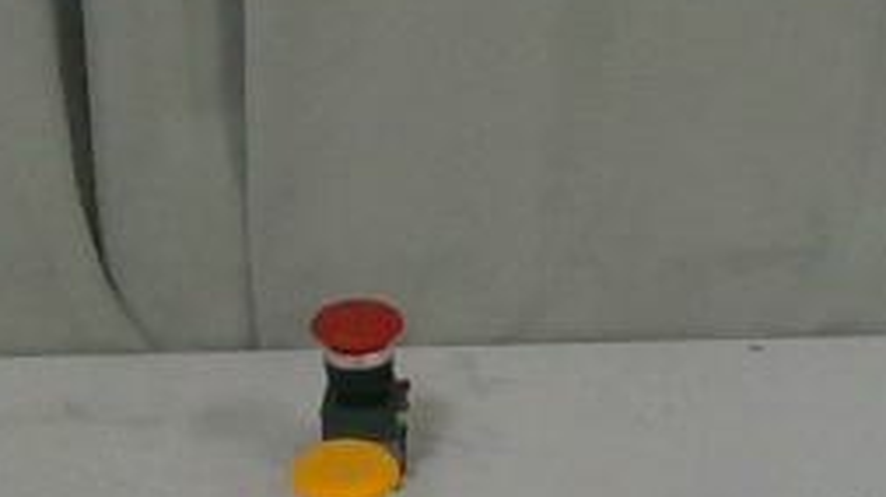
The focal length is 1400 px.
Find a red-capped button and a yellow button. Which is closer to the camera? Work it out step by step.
Red-capped button: at (355, 323), depth ≈ 57.2 cm
Yellow button: at (341, 474), depth ≈ 47.4 cm
Compare the depths: 47.4 < 57.2
Answer: yellow button
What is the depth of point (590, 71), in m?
0.614
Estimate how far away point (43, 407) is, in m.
0.672
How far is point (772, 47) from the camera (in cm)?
60.6
